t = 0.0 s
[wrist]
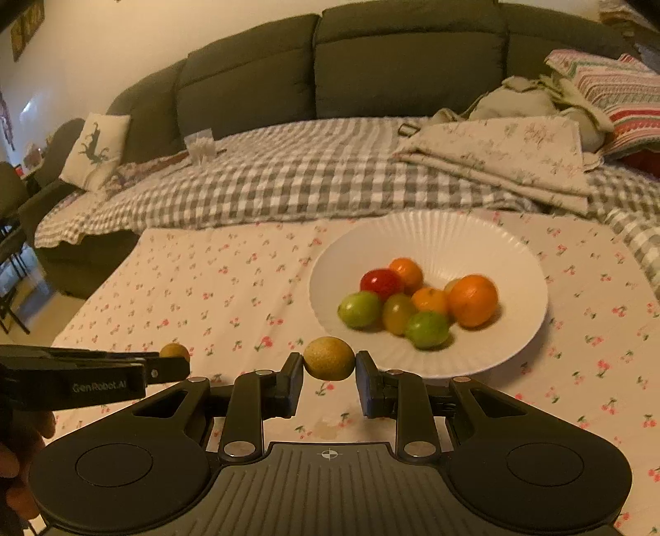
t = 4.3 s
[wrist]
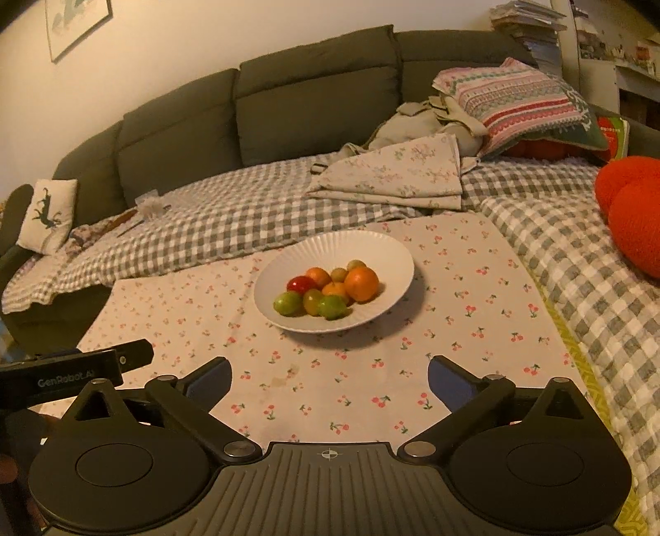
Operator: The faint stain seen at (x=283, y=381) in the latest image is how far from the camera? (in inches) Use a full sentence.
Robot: The depth of the faint stain seen at (x=283, y=381) in the latest image is 12.8 inches.
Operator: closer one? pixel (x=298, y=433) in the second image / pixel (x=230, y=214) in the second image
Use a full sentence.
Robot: Looking at pixel (x=298, y=433) in the second image and pixel (x=230, y=214) in the second image, the camera sits closer to pixel (x=298, y=433) in the second image.
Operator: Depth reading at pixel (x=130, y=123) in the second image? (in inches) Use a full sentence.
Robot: Pixel (x=130, y=123) in the second image has a depth from the camera of 39.8 inches.
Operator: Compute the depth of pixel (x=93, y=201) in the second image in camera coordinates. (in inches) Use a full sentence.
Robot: The distance from the camera to pixel (x=93, y=201) in the second image is 41.1 inches.
